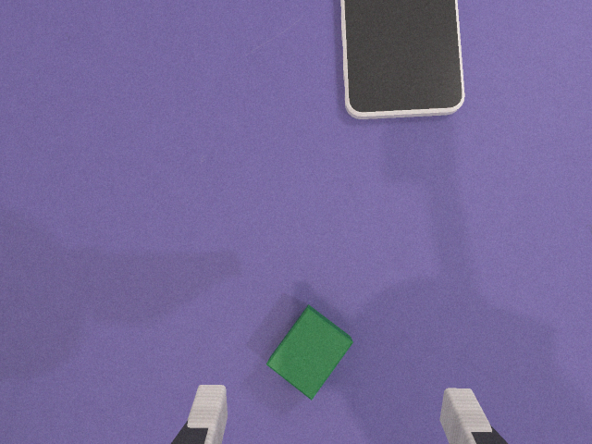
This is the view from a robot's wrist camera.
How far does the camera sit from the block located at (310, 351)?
approximately 22.2 cm

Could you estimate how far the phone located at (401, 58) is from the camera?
approximately 24.9 cm

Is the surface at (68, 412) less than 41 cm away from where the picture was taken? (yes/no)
yes

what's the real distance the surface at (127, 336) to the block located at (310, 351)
approximately 11.2 cm

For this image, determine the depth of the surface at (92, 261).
approximately 25.6 cm

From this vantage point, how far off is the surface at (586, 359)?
approximately 23.4 cm

